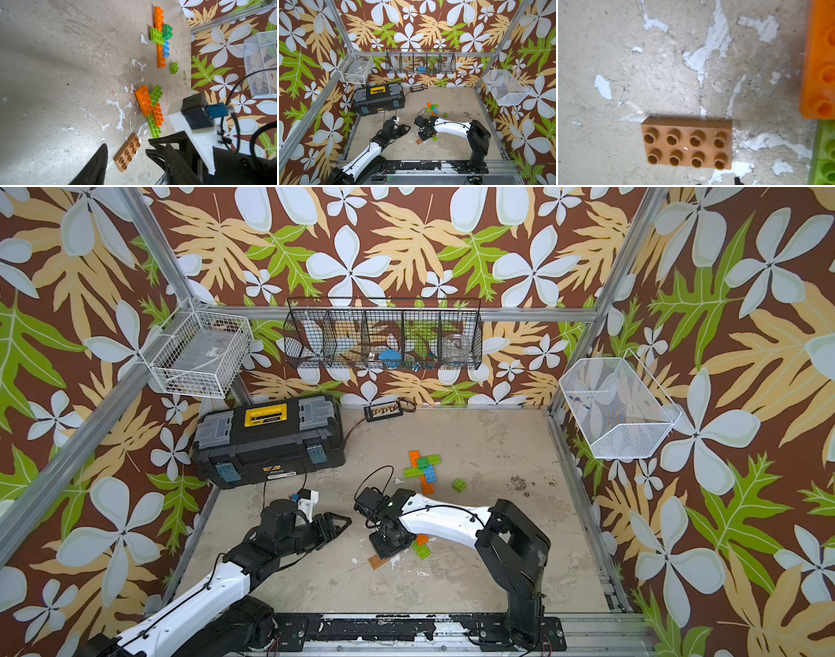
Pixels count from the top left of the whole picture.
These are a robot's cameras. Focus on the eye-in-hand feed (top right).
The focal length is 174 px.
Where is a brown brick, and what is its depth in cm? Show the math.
Location: (687, 145)
Edge pixels: (643, 141), (732, 145)
Size in the image = √((732 - 643)² + (145 - 141)²) = 89 px
Physical size ≈ 6.2 cm
Distance from the camera = focal length · physical size / size in the image = 174 · 6.2 / 89 = 12.1 cm
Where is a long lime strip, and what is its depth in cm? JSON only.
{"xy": [827, 181], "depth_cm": 11.2}
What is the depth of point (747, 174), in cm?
13.6
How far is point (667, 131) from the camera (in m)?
0.120
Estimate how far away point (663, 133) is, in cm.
12.0
